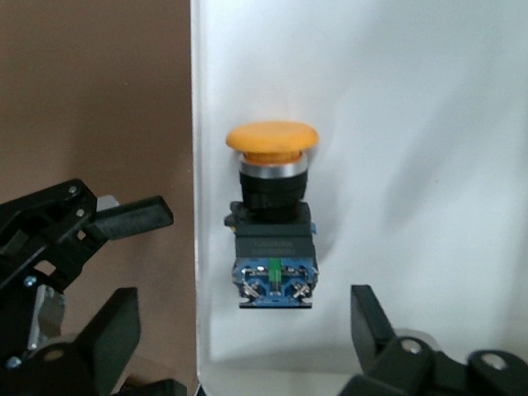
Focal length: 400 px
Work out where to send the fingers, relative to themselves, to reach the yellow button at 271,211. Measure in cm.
1.2cm right, 0.7cm up and 10.7cm forward in the gripper frame.
